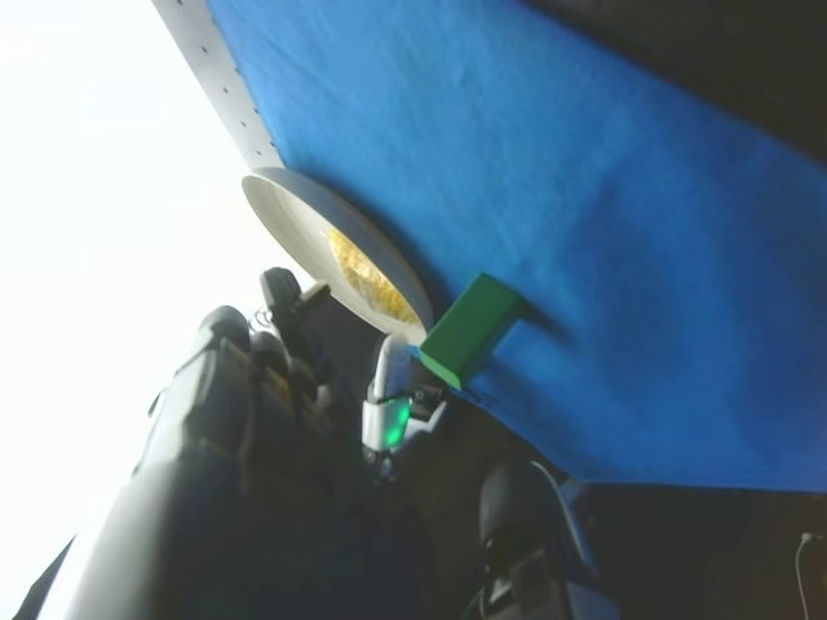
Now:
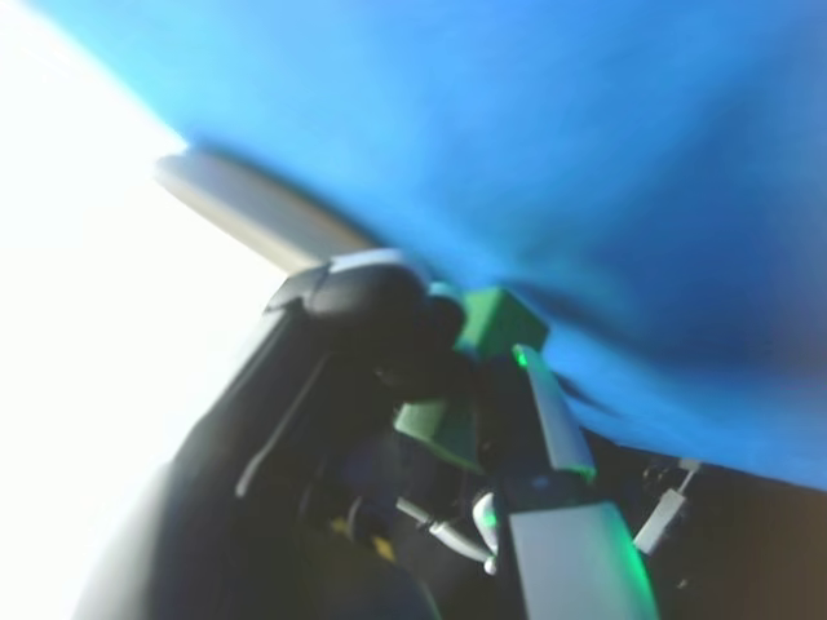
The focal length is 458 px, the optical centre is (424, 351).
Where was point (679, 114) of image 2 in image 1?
[598, 156]
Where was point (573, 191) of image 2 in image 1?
[554, 199]
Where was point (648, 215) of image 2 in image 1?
[590, 213]
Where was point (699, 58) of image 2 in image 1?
[602, 134]
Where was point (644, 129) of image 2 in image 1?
[586, 163]
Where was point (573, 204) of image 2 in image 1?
[554, 207]
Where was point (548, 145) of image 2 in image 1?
[544, 169]
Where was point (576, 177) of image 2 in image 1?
[556, 189]
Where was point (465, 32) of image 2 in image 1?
[515, 110]
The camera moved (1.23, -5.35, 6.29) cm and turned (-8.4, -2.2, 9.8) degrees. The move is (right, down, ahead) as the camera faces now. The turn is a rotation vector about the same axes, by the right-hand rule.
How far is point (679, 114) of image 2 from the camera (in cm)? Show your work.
Same point in image 1: (598, 156)
Lens distortion: too large to triangulate
Depth by eye: about 5.2 cm
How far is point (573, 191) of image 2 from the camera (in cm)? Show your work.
Same point in image 1: (554, 199)
Lens distortion: small
With the camera's turn undone = (554, 199) rotated by (8.4, 2.2, -9.8) degrees = (546, 94)
Shift in y = 94 - 191 = -97 px
Pixels from centre = 94 - 351 = -257 px
Depth = (focal length * move down - pixels from centre * move ahead) / shift = (458 * (-5.35) - (-257) * 6.29) / (-97) = (-2450.3 - (-1616.53)) / (-97) = -833.77 / (-97) = 8.6 cm
